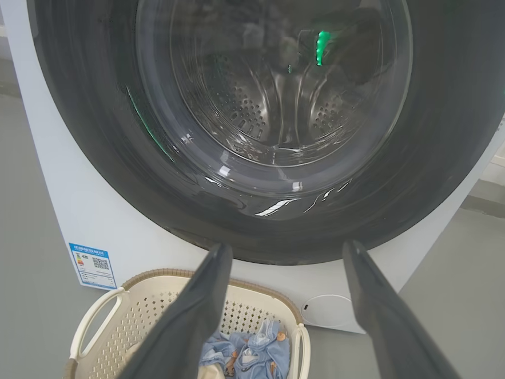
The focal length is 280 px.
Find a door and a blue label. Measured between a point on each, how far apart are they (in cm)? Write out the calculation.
Door: at (444, 143), depth ≈ 30.5 cm
Blue label: at (92, 265), depth ≈ 47.5 cm
Difference in the image plane ≈ 53.7 cm
Depth difference = 47.5 - 30.5 = 17.0 cm
Total distance = √(difference in the image plane² + depth difference²) = √(53.7² + 17.0²) = 56.3 cm
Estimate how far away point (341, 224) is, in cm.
36.9
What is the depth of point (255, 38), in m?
0.327
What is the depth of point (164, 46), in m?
0.314
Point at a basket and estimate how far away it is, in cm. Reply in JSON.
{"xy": [100, 355], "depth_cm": 36.7}
